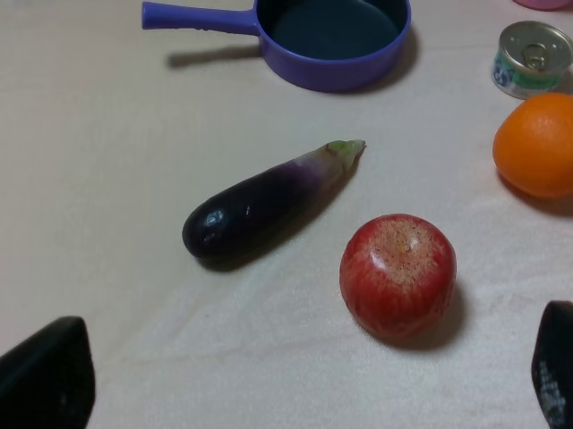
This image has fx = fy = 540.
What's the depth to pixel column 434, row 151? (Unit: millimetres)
463 millimetres

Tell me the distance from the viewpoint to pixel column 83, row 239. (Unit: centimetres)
41.4 centimetres

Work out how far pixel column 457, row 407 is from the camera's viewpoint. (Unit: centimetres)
35.1 centimetres

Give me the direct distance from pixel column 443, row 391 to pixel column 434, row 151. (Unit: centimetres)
20.2 centimetres

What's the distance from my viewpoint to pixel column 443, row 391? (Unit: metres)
0.356 metres

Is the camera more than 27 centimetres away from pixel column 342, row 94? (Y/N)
Y

